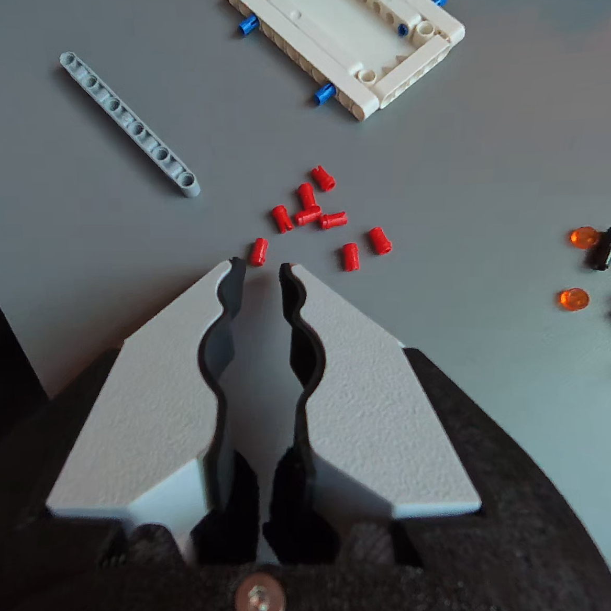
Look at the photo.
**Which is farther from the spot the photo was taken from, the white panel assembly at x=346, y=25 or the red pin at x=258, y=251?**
white panel assembly

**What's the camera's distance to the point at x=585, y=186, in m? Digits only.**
0.172

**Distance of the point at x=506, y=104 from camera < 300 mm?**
Yes

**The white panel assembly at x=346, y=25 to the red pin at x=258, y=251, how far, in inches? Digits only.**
4.3

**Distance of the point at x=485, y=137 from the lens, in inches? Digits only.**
7.0

